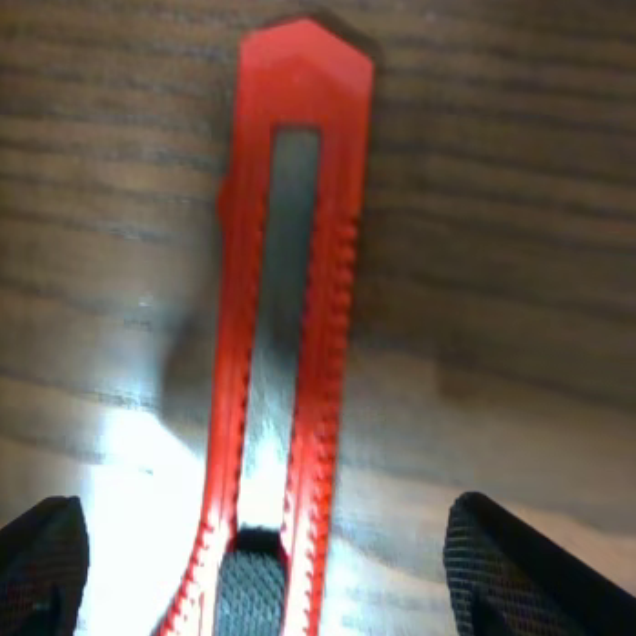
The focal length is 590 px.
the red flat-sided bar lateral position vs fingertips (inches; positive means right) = 0.3
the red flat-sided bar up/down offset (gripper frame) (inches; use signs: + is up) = 2.6
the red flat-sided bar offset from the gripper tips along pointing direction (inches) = 1.6
